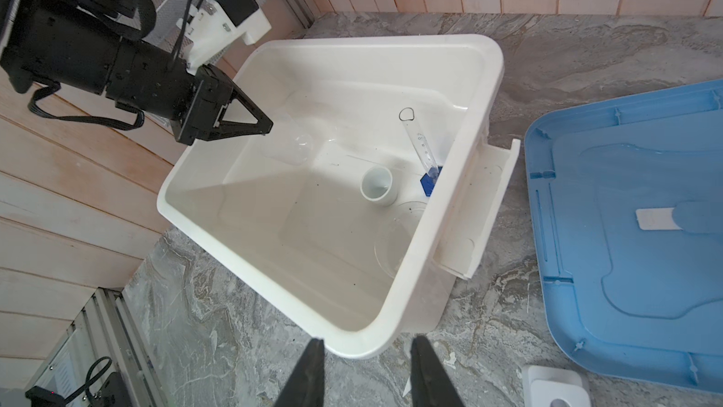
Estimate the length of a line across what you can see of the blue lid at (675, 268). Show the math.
True span: about 25.4 cm
Endpoints: (675, 88), (675, 385)
Span in pixels = 385 - 88 = 297 px
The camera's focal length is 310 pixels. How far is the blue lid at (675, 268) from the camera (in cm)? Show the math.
Depth = focal length * true span / span in pixels = 310 * 25.4 / 297 = 26.5 cm
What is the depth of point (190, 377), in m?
0.433
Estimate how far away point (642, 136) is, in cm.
30.9
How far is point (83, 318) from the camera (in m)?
0.610
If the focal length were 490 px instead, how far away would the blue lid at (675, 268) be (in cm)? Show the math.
Depth = focal length * true span / span in pixels = 490 * 25.4 / 297 = 41.9 cm
